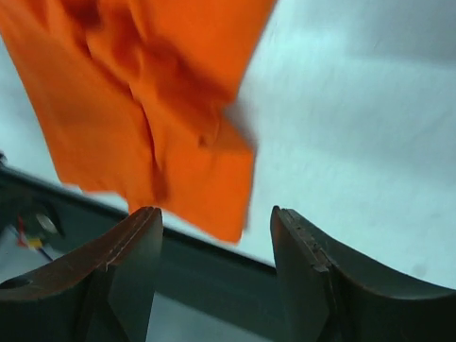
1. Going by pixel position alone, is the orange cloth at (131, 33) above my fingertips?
yes
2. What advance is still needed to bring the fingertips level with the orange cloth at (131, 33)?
13.9 centimetres
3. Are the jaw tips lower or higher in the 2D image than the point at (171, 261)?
higher
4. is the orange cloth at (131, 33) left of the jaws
yes
